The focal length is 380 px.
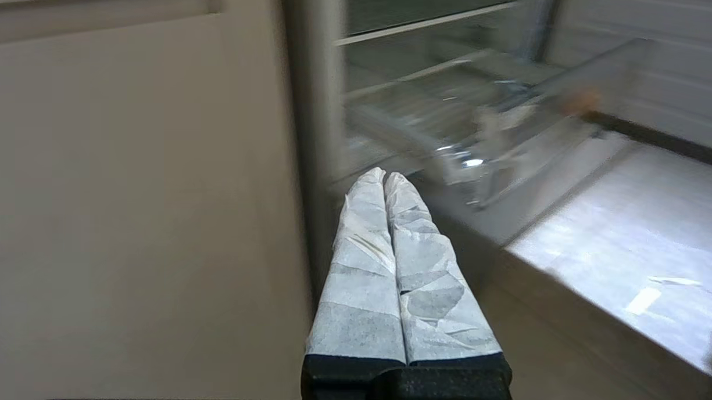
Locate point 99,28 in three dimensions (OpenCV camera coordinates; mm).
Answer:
(-241, -161, 350)

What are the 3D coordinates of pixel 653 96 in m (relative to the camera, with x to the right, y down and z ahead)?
(0.510, -0.179, 0.655)

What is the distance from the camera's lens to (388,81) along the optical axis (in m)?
0.62

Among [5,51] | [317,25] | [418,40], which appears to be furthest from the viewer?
[418,40]

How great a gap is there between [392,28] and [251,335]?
61.7 centimetres

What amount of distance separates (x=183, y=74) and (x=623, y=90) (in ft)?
2.33

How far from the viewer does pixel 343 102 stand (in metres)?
0.55

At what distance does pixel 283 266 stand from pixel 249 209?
0.16 meters

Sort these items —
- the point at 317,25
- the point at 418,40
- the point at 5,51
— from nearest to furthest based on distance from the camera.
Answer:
the point at 5,51 < the point at 317,25 < the point at 418,40

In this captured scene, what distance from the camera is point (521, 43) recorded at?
80.2 cm

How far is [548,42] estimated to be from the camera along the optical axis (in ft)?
2.48

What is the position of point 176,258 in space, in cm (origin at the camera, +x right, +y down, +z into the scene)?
(-25.9, 8.4, 53.7)

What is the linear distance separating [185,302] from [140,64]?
374mm

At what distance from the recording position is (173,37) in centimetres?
38.3

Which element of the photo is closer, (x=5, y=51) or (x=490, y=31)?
(x=5, y=51)

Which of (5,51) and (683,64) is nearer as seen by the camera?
(5,51)

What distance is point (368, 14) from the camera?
1.731ft

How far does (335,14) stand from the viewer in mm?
471

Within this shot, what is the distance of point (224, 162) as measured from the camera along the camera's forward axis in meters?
0.50

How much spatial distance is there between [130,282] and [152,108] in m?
0.25

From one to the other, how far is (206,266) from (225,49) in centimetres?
32.9

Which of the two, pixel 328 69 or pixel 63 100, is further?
pixel 328 69

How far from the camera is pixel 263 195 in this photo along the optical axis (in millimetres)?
564
